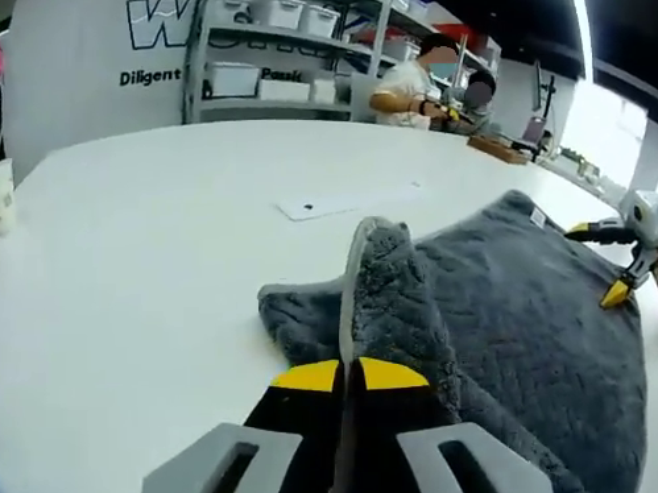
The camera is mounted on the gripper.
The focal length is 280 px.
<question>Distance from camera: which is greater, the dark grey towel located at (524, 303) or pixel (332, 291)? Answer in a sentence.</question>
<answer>It's the dark grey towel located at (524, 303).</answer>
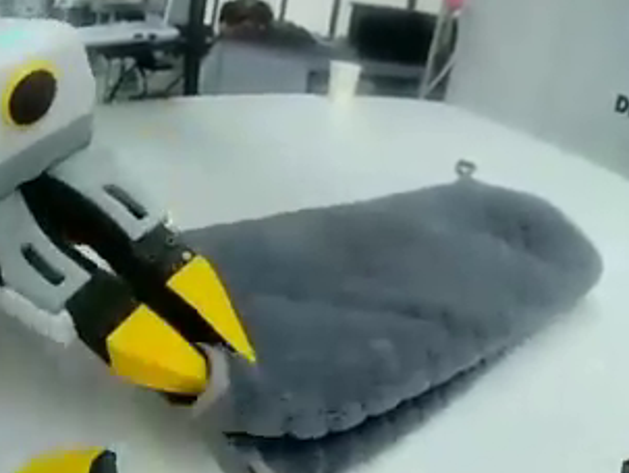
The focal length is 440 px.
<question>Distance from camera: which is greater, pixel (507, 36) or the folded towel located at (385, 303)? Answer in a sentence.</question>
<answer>It's pixel (507, 36).</answer>
